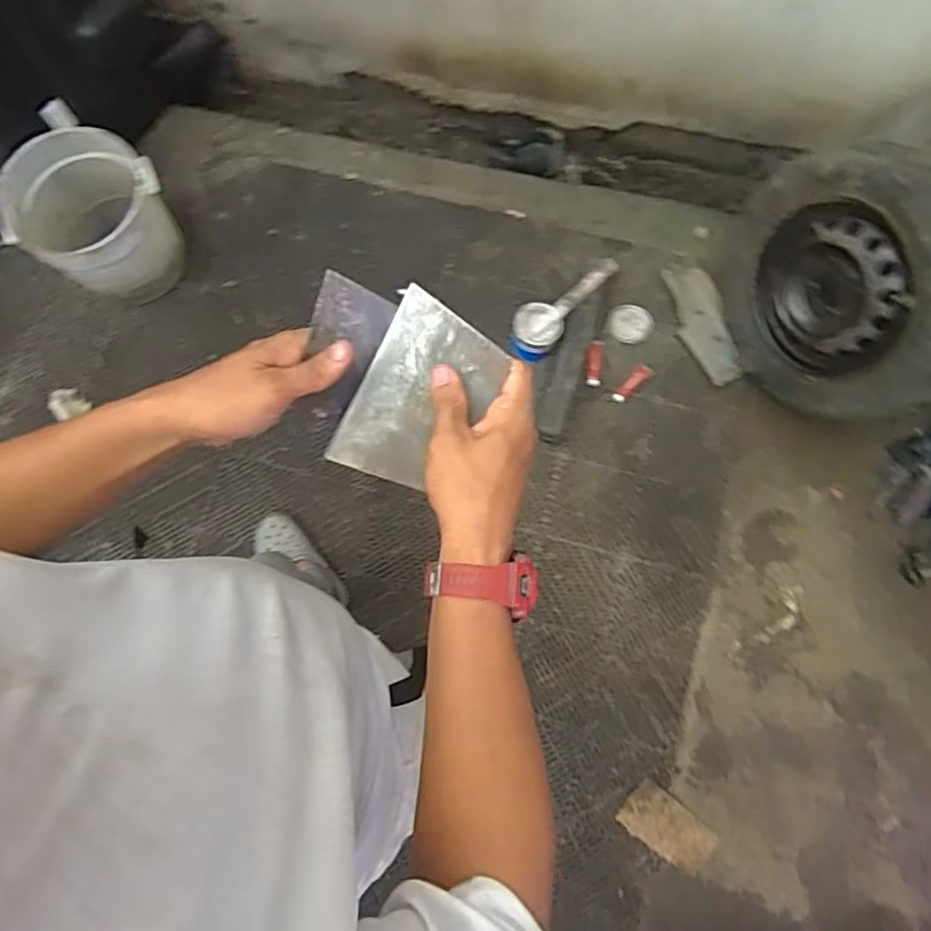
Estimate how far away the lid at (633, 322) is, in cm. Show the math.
Opposite edges: (606, 324), (654, 324)
Actual size ≈ 12.4 cm
Size in pixels = 654 − 606 = 48 px
Focal length ≈ 650 px
Distance from the camera = focal length × actual size / size in pixels = 650 × 12.4 / 48 = 167.9 cm
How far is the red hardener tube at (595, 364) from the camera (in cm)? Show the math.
Opposite edges: (596, 341), (591, 387)
Actual size ≈ 11.8 cm
Size in pixels = √((596 − 591)² + (387 − 341)²) = 46 px
Distance from the camera = focal length × actual size / size in pixels = 650 × 11.8 / 46 = 166.7 cm
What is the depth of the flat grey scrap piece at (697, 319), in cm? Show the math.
Opposite edges: (683, 267), (720, 386)
Actual size ≈ 31.4 cm
Size in pixels = √((720 − 683)² + (386 − 267)²) = 125 px
Distance from the camera = focal length × actual size / size in pixels = 650 × 31.4 / 125 = 163.3 cm
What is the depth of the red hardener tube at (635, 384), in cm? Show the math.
Opposite edges: (612, 400), (649, 367)
Actual size ≈ 12.3 cm
Size in pixels = √((649 − 612)² + (400 − 367)²) = 50 px
Distance from the camera = focal length × actual size / size in pixels = 650 × 12.3 / 50 = 159.9 cm
